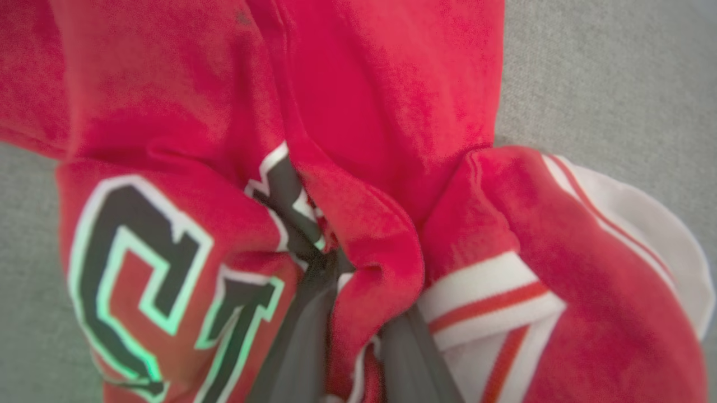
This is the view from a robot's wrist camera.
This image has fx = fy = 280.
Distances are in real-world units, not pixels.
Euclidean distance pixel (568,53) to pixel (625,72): 0.036 m
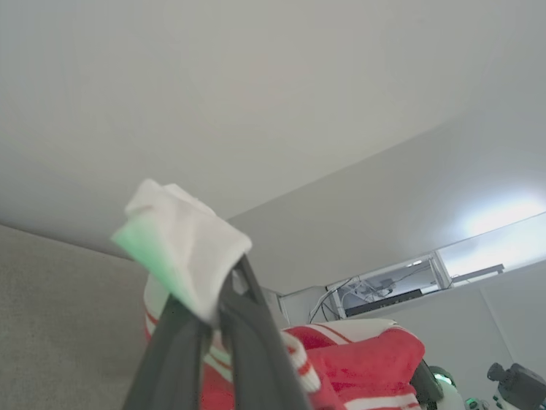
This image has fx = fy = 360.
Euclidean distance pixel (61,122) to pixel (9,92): 0.056 m
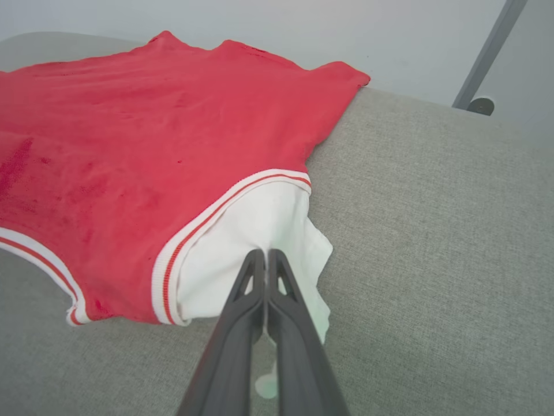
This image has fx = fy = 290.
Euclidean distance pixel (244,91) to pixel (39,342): 0.290 m
